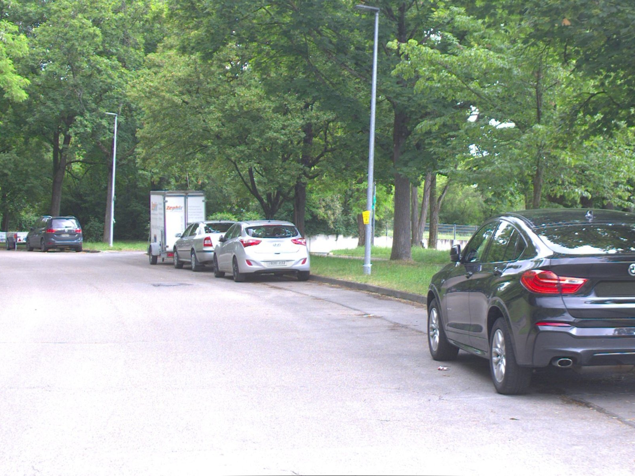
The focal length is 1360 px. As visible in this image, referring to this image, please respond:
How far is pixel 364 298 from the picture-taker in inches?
1050

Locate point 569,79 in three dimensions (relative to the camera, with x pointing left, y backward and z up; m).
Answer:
(-4.30, -23.09, 2.68)

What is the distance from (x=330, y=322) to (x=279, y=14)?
16.3 meters

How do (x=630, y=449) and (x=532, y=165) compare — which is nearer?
(x=630, y=449)

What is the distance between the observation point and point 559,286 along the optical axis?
11.3 m

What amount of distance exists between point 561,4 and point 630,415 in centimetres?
610

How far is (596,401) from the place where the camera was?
11600mm

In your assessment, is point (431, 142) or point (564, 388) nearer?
point (564, 388)

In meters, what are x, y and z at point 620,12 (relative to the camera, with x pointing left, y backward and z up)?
(-3.42, -15.28, 2.52)

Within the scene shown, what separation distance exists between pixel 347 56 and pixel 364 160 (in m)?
7.65

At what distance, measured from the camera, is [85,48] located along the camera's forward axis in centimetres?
6078

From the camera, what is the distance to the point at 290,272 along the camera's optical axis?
32.1 m

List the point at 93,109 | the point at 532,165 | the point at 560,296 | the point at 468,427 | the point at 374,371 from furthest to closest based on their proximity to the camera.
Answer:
the point at 93,109
the point at 532,165
the point at 374,371
the point at 560,296
the point at 468,427

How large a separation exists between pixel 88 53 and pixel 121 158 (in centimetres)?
724

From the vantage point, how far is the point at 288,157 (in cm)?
4194

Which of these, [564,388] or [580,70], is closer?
[564,388]

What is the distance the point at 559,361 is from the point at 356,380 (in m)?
2.60

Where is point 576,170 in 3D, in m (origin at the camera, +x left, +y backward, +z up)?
(-4.61, -24.16, 1.19)

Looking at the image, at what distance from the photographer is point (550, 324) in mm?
11186

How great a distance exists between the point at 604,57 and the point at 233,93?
108ft

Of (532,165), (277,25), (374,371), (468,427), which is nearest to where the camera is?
(468,427)

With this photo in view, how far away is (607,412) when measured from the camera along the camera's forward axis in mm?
11124

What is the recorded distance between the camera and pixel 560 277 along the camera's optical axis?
36.9ft
